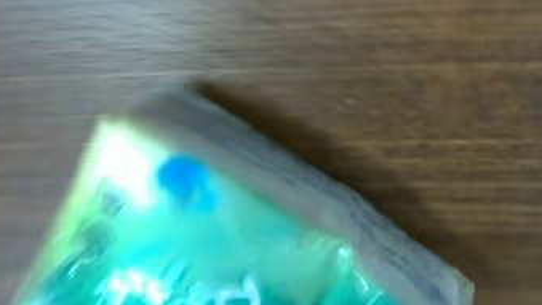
Work out how far point (515, 95) is from the camera's viewpoint.
A: 4.4 centimetres
B: 9.3 centimetres
Answer: B: 9.3 centimetres
Now find how far point (203, 241) is from point (0, 229).
A: 3.2 centimetres
B: 0.7 centimetres
C: 1.5 centimetres
D: 6.6 centimetres
Answer: D: 6.6 centimetres
How far back from the lens is point (454, 262)?
A: 16.0 centimetres
B: 10.5 centimetres
Answer: B: 10.5 centimetres
Which object has the greater depth, point (203, 241) or point (0, 229)?
A: point (0, 229)
B: point (203, 241)
Answer: A: point (0, 229)
Find the depth of point (7, 213).
A: 23.5 centimetres
B: 13.0 centimetres
Answer: B: 13.0 centimetres
Work out how far point (424, 75) is from the camera's viewpoint.
A: 9.6 centimetres
B: 5.2 centimetres
Answer: A: 9.6 centimetres
